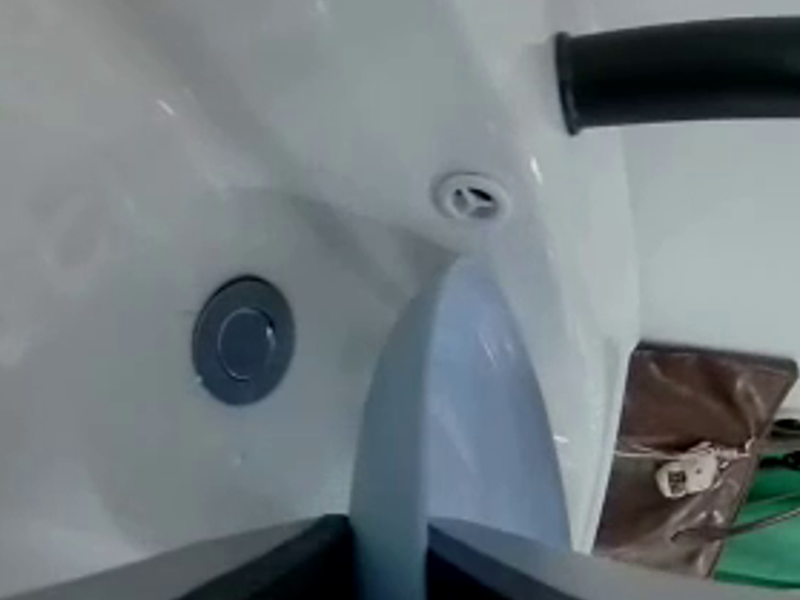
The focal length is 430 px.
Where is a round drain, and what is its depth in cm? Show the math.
Pixel: (248, 340)
Opposite edges: (242, 277), (242, 406)
Size in pixels = 406 - 277 = 129 px
True size ≈ 6.1 cm
Depth = focal length × true size / size in pixels = 430 × 6.1 / 129 = 20.3 cm
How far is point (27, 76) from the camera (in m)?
0.105
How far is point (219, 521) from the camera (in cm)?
19.1
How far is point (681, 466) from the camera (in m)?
0.426
